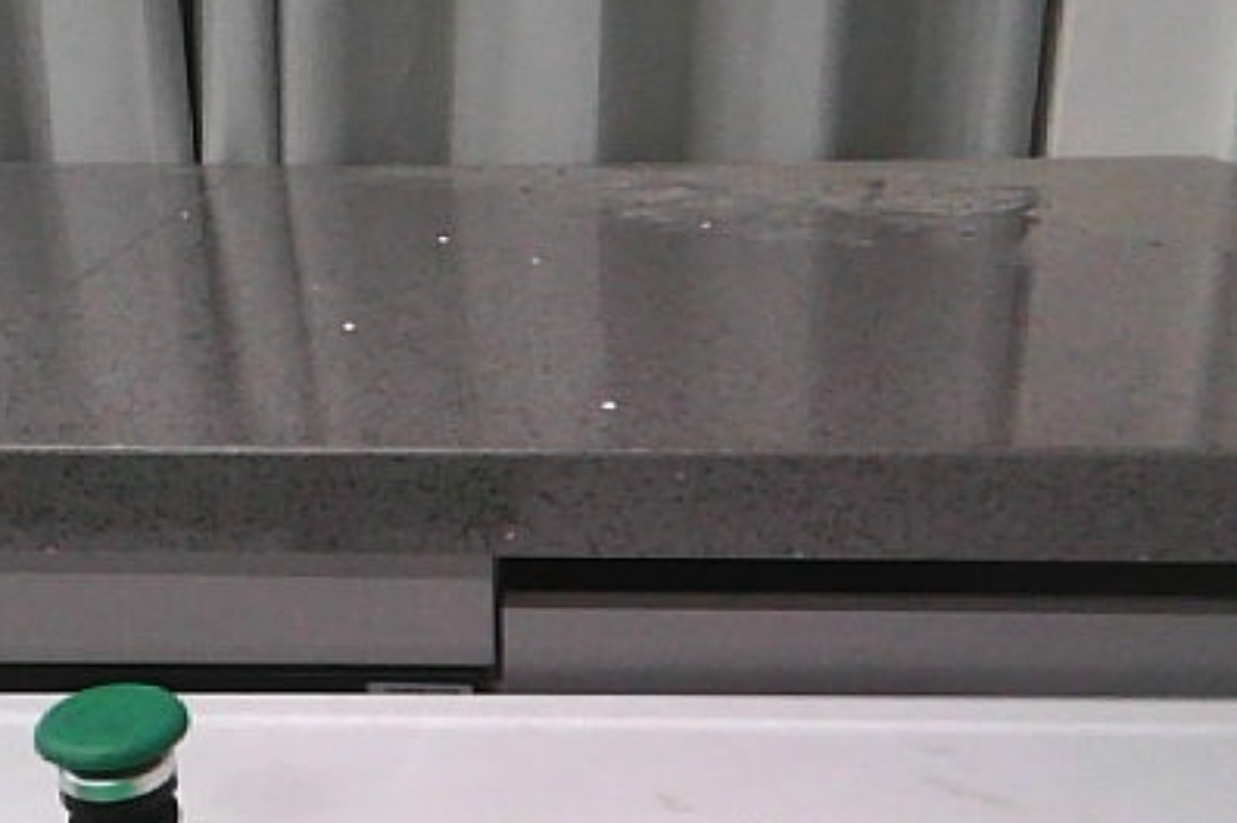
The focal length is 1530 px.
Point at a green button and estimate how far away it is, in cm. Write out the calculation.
Position in the image: (107, 731)
Opposite edges: (38, 729), (185, 729)
Span in the image = 185 − 38 = 147 px
Real span ≈ 3.6 cm
Depth = focal length × real span ÷ span in the image = 1530 × 3.6 ÷ 147 = 37.5 cm
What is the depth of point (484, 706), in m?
0.551
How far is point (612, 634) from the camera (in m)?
0.557
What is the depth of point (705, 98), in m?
0.991
